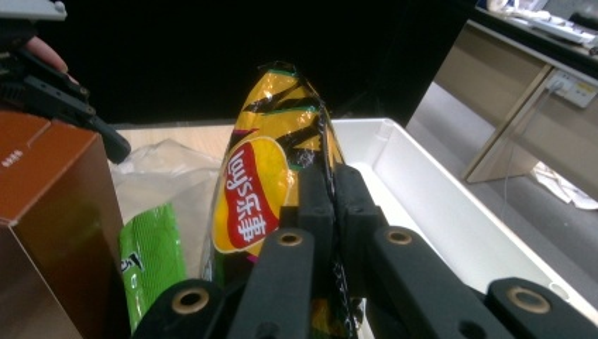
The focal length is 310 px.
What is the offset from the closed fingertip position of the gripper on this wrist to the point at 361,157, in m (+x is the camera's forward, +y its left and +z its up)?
(0.370, -0.091, 0.025)

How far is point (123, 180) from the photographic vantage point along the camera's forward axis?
23.6cm

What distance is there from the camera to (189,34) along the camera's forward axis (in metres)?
1.116

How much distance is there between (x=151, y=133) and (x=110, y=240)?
0.297 m

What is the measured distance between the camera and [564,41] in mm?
1314

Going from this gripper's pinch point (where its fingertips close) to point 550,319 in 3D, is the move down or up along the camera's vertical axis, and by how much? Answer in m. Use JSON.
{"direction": "down", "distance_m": 0.018}

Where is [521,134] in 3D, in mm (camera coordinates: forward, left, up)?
(1409, -1031, 160)

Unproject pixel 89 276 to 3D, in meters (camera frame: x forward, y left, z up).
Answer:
(0.153, 0.105, -0.053)

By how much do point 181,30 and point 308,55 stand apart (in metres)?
0.519

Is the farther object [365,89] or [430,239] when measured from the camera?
[365,89]

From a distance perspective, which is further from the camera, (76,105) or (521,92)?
(521,92)

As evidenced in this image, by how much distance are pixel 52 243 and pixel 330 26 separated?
1.331 meters

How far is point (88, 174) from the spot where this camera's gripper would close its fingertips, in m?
0.103

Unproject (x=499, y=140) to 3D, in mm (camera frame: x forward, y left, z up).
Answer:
(1488, -984, 141)

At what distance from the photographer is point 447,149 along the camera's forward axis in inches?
74.59

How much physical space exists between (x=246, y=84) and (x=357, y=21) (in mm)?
543

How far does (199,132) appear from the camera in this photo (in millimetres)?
459

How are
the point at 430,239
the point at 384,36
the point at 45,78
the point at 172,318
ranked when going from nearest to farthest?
1. the point at 172,318
2. the point at 45,78
3. the point at 430,239
4. the point at 384,36

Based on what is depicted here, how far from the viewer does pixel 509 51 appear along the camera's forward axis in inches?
56.00

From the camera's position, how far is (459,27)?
3.806 ft

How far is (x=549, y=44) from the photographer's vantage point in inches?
34.66

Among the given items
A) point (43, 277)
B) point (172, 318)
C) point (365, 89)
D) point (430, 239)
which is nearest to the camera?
point (172, 318)

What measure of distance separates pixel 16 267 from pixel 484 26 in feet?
4.228

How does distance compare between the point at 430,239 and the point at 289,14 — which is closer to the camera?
the point at 430,239

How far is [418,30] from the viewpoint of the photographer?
1.271m

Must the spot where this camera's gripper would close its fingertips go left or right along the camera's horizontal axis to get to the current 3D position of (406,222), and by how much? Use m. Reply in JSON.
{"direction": "right", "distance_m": 0.137}

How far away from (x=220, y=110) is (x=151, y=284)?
1318 millimetres
